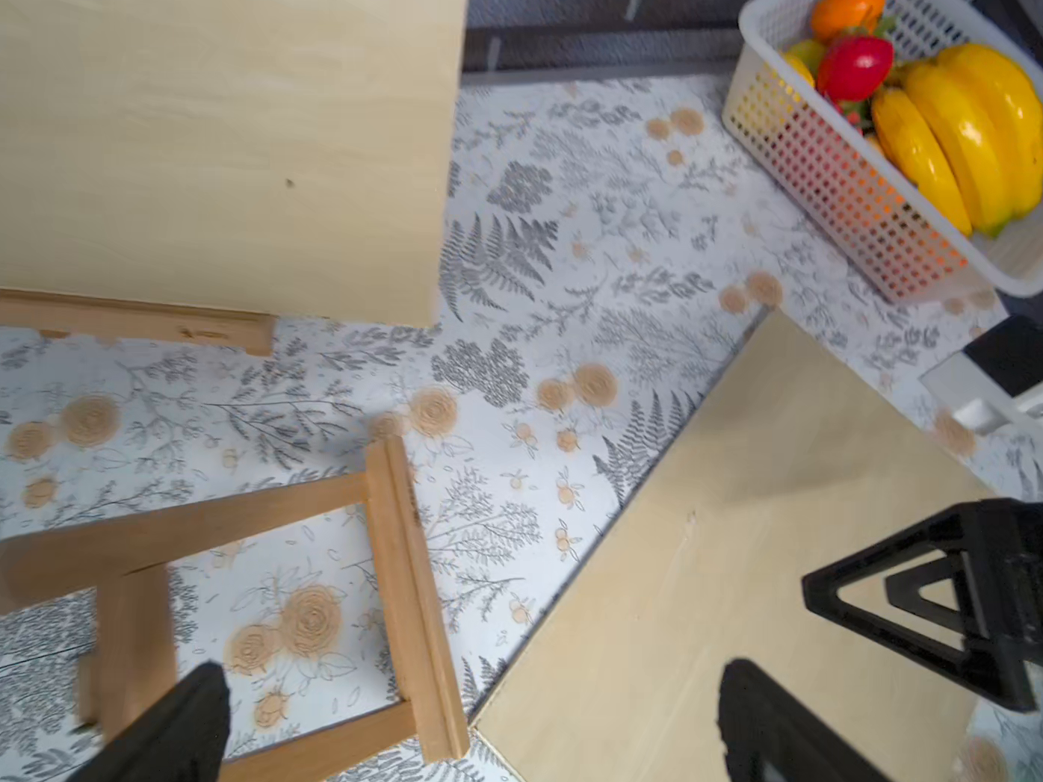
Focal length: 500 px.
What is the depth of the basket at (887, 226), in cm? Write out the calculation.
Real size ≈ 25.6 cm
Edges: (820, 223), (1006, 37)
Size in pixels = √((1006 - 820)² + (223 - 37)²) = 263 px
Distance from the camera = focal length · real size / size in pixels = 500 · 25.6 / 263 = 48.7 cm
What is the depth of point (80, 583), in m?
0.161
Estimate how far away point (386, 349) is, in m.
0.435
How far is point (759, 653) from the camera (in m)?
0.399
